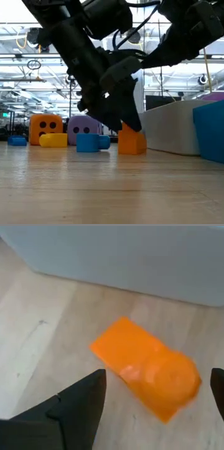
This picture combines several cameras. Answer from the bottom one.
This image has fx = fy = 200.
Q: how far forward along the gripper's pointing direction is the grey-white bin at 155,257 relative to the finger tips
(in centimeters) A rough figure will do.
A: 2
